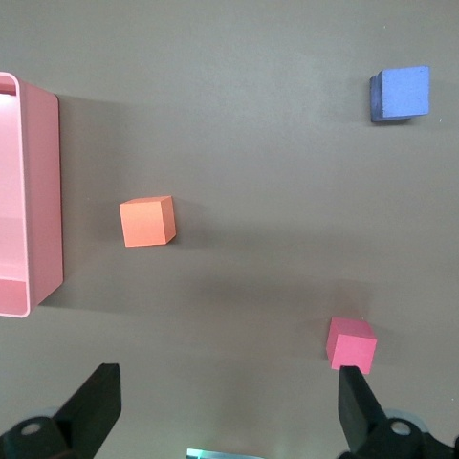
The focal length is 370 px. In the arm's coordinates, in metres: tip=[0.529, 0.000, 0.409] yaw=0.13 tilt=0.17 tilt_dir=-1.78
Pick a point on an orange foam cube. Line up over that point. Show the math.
Orange foam cube: at (148, 217)
Where the gripper would land: (262, 207)
Error right in the picture ~ -0.157 m
Error up in the picture ~ -0.001 m
Picture right, in the arm's axes = (cos(yaw), sin(yaw)) = (cos(0.13), sin(0.13)) = (0.992, 0.130)
Picture up, in the arm's axes = (-sin(yaw), cos(yaw)) = (-0.130, 0.992)
Move = error right * picture right + error up * picture up = -0.157 * (0.992, 0.130) + (-0.001) * (-0.130, 0.992) = (-0.156, -0.021) m
Target = tip + move = (0.529, 0.000) + (-0.156, -0.021) = (0.373, -0.021) m
Length of the move = sqrt((-0.156)**2 + (-0.021)**2) = 0.157 m
Lined up to begin with (within 0.02 m)? 0.157 >= 0.02, so no
